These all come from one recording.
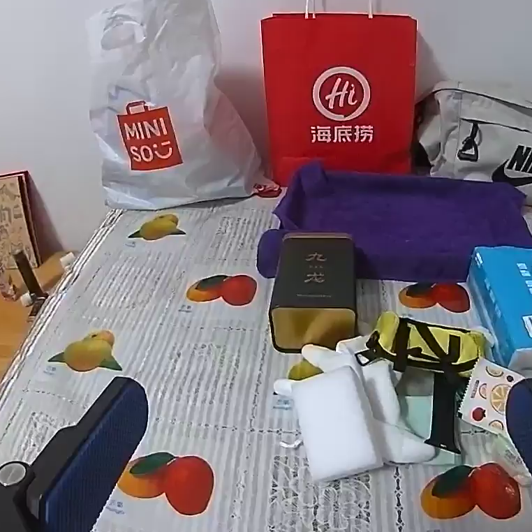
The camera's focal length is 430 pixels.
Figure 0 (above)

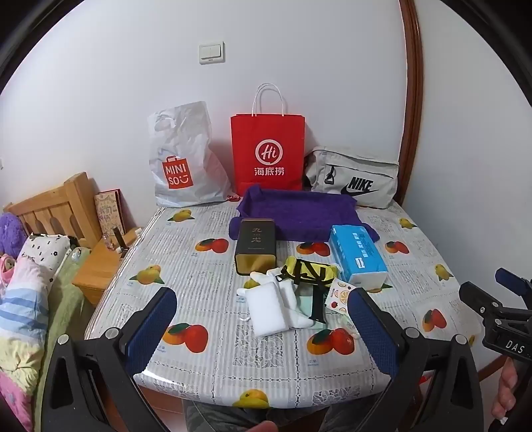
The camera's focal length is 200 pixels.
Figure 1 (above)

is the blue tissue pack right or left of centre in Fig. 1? right
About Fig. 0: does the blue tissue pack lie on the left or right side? right
